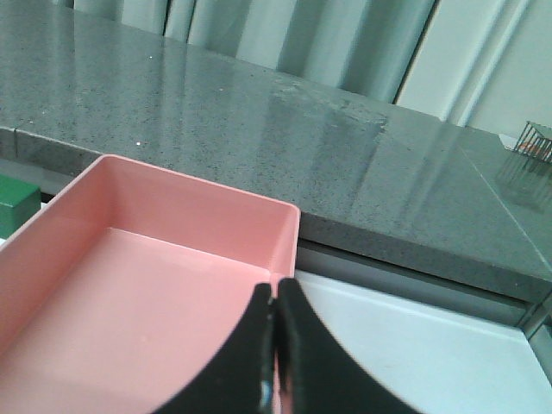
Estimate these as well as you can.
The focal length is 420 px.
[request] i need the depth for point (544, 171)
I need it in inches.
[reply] about 37 in
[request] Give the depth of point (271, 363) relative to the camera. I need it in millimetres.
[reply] about 77 mm
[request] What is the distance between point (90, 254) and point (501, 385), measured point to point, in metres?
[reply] about 0.50 m
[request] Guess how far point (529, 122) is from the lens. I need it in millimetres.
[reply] about 979 mm
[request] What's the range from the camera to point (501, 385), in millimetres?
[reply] about 494 mm
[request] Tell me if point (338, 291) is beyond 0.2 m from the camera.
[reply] yes
